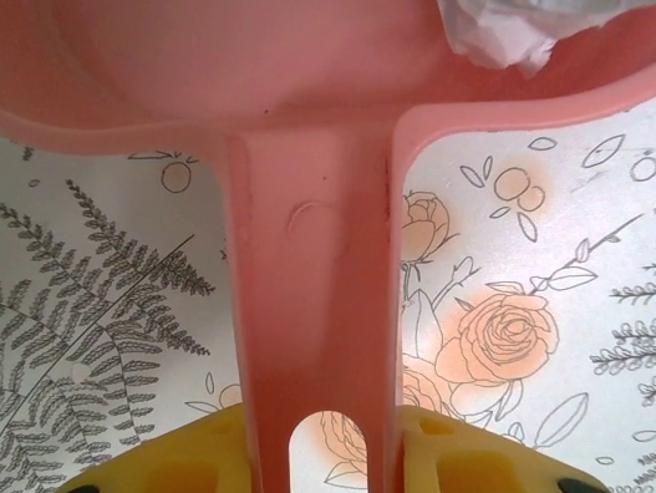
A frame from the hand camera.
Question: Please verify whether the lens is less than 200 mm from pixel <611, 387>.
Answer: yes

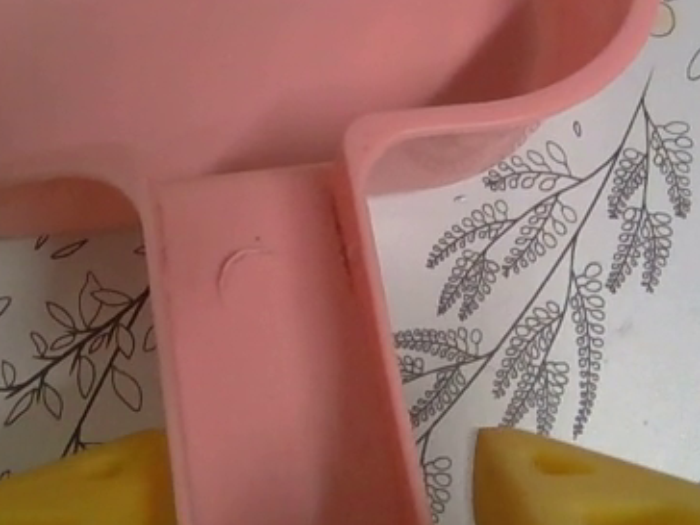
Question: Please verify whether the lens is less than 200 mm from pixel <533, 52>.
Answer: yes

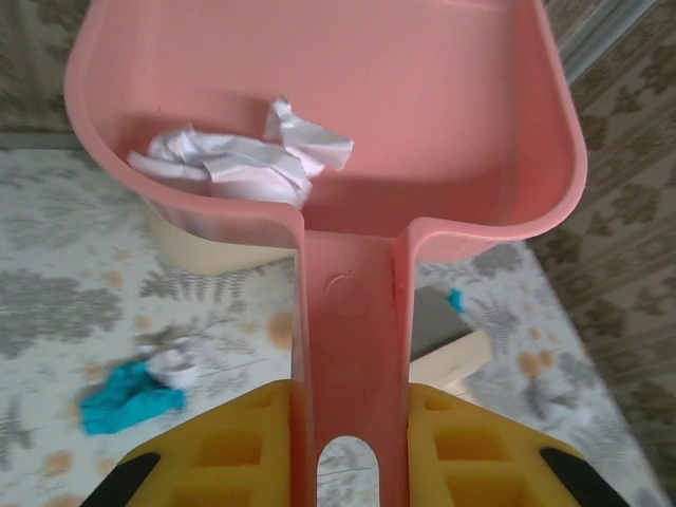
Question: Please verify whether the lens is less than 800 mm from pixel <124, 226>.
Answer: yes

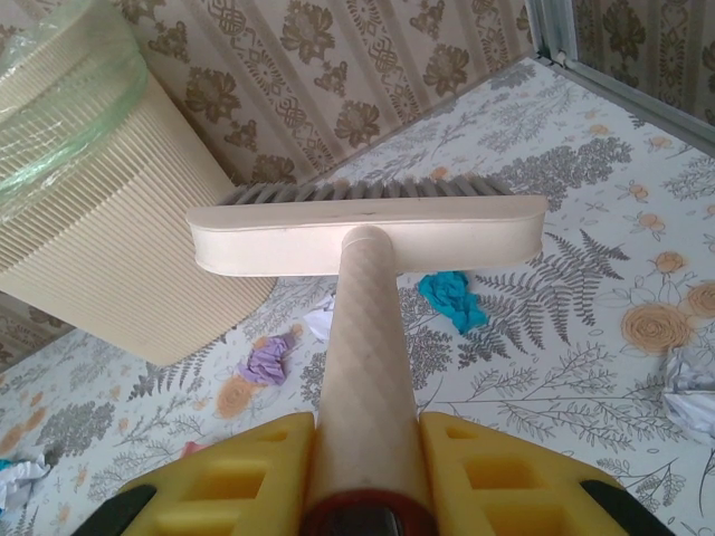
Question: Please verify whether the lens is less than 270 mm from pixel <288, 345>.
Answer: no

